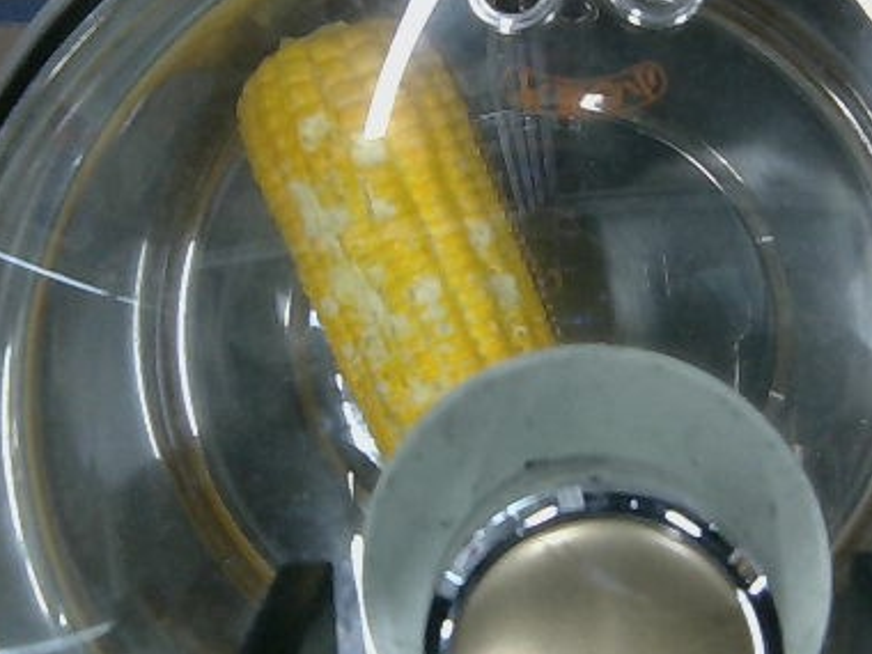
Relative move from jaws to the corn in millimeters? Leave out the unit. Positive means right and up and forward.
-37, 50, 71
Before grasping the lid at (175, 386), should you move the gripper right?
no
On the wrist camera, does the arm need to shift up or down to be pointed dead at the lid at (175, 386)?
up
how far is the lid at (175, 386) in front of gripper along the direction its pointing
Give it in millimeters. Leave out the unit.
78
